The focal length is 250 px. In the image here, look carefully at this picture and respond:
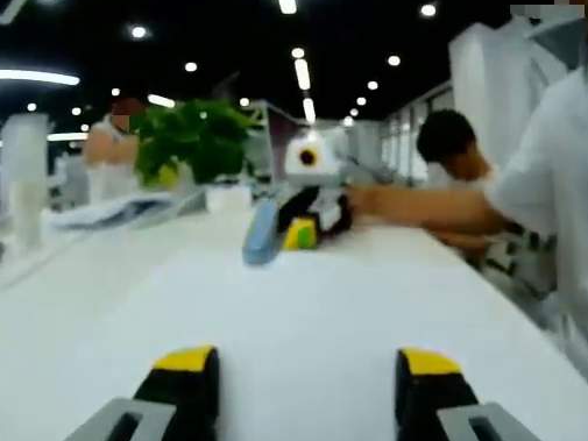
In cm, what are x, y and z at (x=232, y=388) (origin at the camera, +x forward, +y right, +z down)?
(9.6, -3.1, 7.8)

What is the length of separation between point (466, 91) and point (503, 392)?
3.035 meters

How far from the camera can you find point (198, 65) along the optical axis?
3.602 metres

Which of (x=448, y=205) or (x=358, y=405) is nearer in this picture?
(x=358, y=405)

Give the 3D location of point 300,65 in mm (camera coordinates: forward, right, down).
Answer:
(3912, 66, -2826)

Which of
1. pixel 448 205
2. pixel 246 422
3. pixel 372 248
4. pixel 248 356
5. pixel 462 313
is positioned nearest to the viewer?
pixel 246 422

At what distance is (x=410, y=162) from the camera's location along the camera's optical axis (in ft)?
15.714

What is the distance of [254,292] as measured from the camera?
0.189m

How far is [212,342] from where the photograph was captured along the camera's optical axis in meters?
0.129

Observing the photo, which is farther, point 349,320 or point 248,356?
point 349,320

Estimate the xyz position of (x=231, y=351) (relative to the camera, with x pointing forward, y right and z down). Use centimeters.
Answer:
(12.2, -3.6, 7.2)

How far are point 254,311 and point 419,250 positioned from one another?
21.6cm

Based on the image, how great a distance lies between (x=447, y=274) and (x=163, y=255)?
0.315m

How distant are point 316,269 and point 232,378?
5.66 inches

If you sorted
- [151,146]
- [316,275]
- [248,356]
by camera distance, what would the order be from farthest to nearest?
[151,146] > [316,275] > [248,356]

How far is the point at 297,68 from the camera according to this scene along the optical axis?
4.056m

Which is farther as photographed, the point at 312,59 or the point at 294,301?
the point at 312,59

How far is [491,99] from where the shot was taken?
1.600 metres

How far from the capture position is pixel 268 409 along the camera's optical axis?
85 millimetres

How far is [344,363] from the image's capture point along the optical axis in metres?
0.112

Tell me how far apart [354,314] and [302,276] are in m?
0.071

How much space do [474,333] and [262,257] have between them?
0.632 feet

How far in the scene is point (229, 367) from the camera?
11.1 cm
